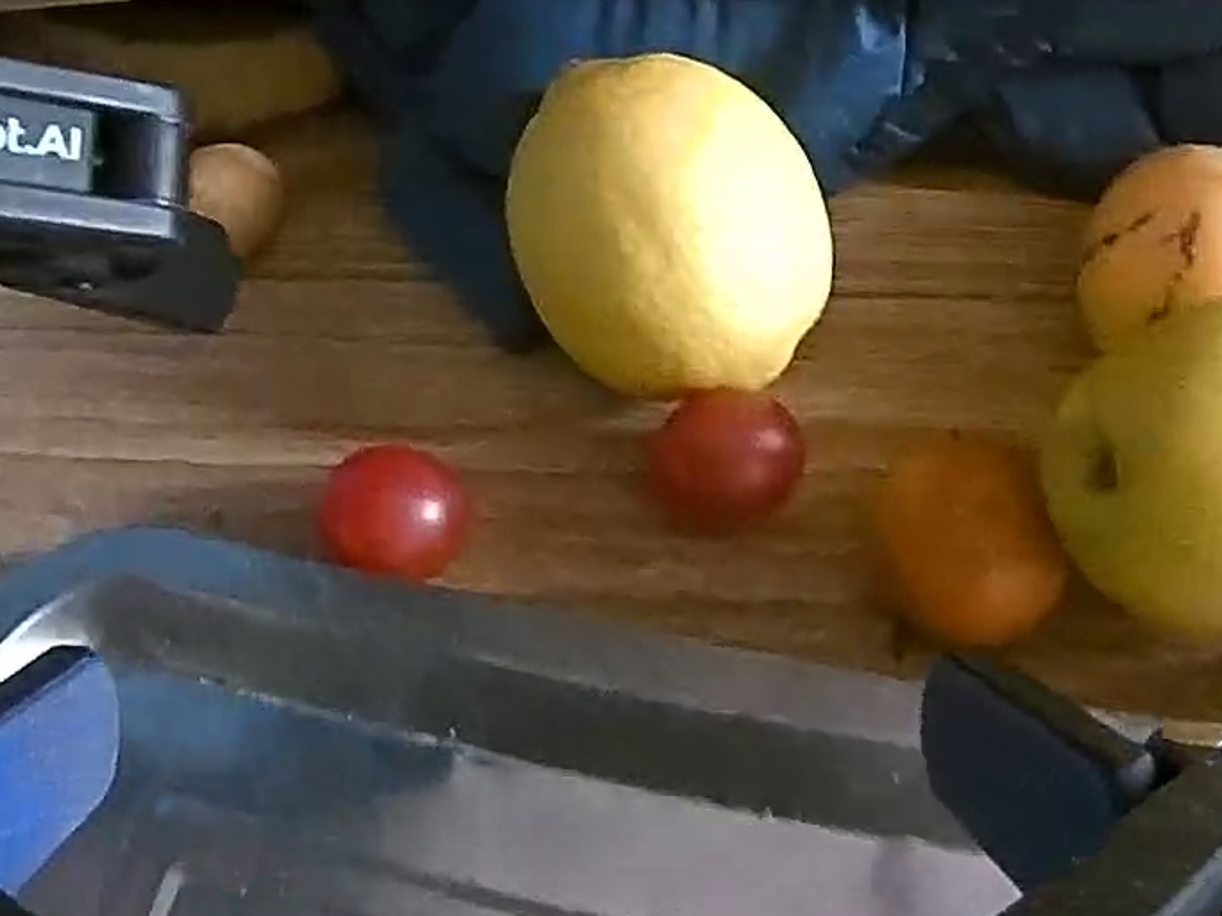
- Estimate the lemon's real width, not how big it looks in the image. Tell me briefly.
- Width-wise, the lemon comes in at 5.3 centimeters.
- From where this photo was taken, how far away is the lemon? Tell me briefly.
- Measured from the camera, the lemon is 20.8 centimeters away.
